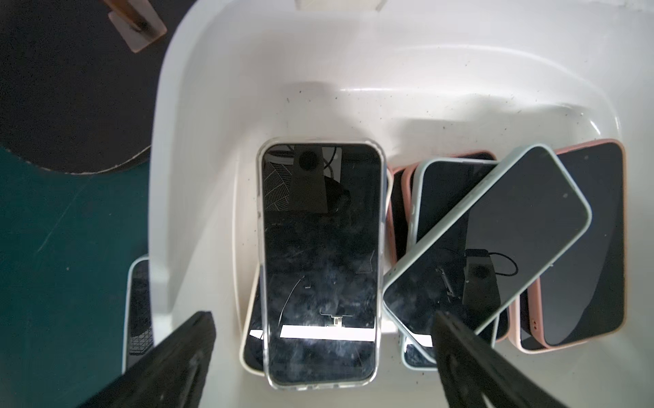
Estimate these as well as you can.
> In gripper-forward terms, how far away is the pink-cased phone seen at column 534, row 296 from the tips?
2.5 inches or so.
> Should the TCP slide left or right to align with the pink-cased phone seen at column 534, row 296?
right
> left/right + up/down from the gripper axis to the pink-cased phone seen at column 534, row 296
It's 6.5 inches right and 2.3 inches down.
